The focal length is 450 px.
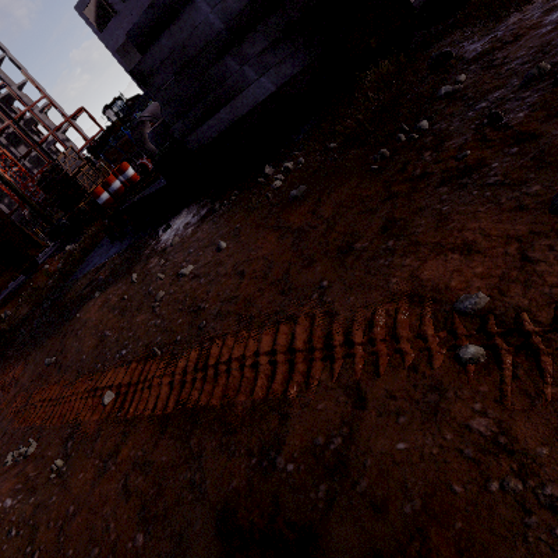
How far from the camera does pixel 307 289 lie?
11.9 feet

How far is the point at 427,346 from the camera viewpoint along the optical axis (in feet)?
7.74

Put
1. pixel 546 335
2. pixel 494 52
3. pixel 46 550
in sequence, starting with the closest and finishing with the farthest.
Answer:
pixel 546 335 → pixel 46 550 → pixel 494 52

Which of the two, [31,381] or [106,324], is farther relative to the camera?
[31,381]

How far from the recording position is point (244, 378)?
3032mm

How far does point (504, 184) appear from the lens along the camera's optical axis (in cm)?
315

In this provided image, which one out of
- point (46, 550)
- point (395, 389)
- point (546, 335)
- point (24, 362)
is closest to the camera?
point (546, 335)

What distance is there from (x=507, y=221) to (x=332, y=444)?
169cm

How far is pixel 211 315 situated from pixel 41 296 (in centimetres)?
1077

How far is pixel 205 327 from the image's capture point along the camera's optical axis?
440 centimetres

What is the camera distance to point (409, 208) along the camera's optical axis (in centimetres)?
364

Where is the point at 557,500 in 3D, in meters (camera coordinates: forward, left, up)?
(1.56, -0.93, -0.76)

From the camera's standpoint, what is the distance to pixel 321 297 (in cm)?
334

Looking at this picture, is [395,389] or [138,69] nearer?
[395,389]

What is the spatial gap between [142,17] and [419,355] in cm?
844

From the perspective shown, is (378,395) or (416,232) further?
(416,232)

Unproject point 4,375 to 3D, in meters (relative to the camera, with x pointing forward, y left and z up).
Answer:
(8.46, 5.67, -2.01)

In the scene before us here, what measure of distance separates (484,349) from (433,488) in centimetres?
72

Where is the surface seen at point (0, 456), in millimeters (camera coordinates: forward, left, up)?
(5072, 3518, -2252)

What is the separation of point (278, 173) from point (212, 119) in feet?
9.18

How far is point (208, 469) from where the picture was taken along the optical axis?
8.82ft

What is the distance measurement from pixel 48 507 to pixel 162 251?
14.6ft

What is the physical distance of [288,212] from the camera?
17.0ft
